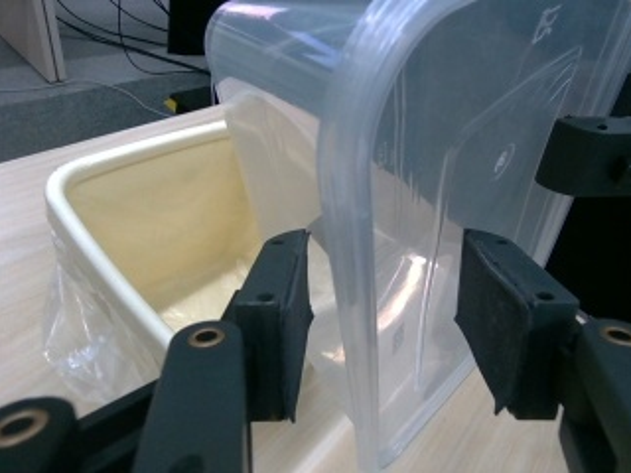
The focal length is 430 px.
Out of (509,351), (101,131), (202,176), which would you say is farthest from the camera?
(101,131)

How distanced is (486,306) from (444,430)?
32.0cm

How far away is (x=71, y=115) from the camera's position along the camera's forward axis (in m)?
1.515

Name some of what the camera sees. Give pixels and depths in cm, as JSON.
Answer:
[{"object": "bag", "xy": [73, 316], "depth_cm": 25.7}, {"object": "cream tub", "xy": [133, 227], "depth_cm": 31.5}]

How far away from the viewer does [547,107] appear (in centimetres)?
13.1

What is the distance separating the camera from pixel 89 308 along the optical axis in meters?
0.262

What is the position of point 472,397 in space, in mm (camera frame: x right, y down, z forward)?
(145, 149, 383)

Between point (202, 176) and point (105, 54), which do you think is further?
point (105, 54)

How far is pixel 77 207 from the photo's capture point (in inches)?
10.53

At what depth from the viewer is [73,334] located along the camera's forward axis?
0.836 ft

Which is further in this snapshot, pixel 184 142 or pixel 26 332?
pixel 26 332

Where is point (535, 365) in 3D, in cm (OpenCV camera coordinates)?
(3.7, 2.2, 6.8)

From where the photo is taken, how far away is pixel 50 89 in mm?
1578

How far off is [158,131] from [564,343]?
53.4 centimetres

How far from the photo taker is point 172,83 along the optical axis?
1.791 meters

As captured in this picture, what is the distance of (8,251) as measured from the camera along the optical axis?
0.376 metres

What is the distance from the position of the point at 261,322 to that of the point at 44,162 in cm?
47.2
